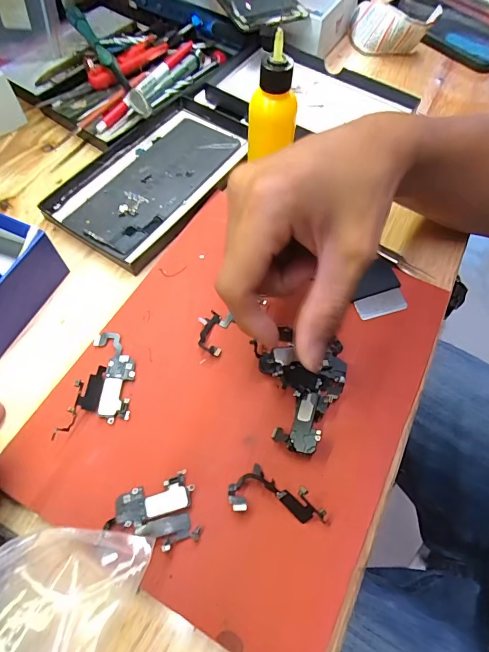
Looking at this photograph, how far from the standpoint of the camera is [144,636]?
7.27 inches

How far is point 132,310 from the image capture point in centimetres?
25.7

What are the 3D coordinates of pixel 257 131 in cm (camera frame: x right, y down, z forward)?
(0.9, -14.5, 28.3)

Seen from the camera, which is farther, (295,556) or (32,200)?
(32,200)

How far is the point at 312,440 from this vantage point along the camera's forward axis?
0.21m

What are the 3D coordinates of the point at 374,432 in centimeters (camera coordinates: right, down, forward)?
(7.8, 6.4, 22.9)

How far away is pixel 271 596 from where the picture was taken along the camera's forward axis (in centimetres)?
18.9

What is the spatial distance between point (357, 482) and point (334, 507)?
0.068ft

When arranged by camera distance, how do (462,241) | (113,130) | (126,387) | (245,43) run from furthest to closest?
(245,43), (113,130), (462,241), (126,387)

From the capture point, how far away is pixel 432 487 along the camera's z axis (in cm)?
38.9

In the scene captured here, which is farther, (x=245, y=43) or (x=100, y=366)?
(x=245, y=43)

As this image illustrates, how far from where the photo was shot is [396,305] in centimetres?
26.5

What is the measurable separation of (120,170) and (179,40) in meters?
0.16

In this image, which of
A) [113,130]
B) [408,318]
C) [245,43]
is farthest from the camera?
[245,43]

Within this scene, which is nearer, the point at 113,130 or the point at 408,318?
the point at 408,318

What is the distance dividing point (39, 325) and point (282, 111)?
22.4cm

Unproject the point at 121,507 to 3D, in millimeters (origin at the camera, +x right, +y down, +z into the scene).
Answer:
(-65, 96, 201)

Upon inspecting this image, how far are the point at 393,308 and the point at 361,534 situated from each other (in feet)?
0.47

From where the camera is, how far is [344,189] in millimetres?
178

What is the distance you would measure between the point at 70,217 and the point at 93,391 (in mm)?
150

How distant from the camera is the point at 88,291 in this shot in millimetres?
273

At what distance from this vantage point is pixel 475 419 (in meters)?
0.36

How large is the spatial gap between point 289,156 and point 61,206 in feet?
0.67
